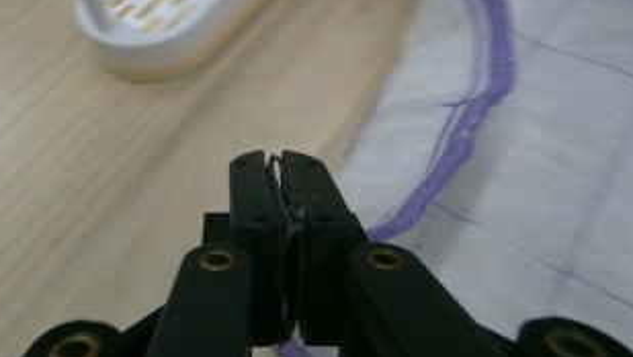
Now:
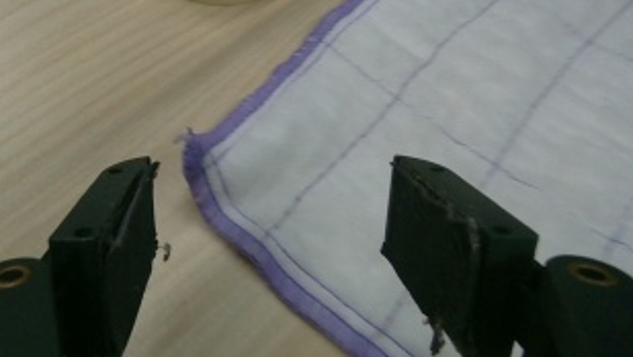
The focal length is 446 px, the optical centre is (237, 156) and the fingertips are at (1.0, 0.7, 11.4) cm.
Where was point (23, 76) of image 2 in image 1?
out of view
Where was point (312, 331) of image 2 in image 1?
out of view
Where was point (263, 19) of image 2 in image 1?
[209, 86]
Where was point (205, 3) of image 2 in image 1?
[151, 82]
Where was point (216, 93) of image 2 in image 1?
[175, 178]
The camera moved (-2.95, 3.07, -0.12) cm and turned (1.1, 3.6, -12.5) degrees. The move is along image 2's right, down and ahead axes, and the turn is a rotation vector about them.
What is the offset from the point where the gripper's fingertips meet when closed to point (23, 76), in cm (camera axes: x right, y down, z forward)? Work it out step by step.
In image 1: out of view, so can't triangulate
Depth by eye ≈ 18.0 cm
Right of the camera = (x - centre x) × depth / focal length = (23 - 237) × 18.0 / 446 = -8.6 cm
Down from the camera = (y - centre y) × depth / focal length = (76 - 156) × 18.0 / 446 = -3.2 cm
From the fingertips = (right, down, depth) - fingertips = (-8.6, -3.2, 18.0) - (1.0, 0.7, 11.4) = (-9.6, -3.9, 6.6) cm
Between the fingers? no
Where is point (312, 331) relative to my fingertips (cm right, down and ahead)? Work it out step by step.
In image 1: out of view, so can't triangulate
Depth by eye ≈ 13.5 cm
Right of the camera = (x - centre x) × depth / focal length = (312 - 237) × 13.5 / 446 = 2.3 cm
Down from the camera = (y - centre y) × depth / focal length = (331 - 156) × 13.5 / 446 = 5.3 cm
From the fingertips = (right, down, depth) - fingertips = (2.3, 5.3, 13.5) - (1.0, 0.7, 11.4) = (1.3, 4.6, 2.1) cm
Between the fingers? no
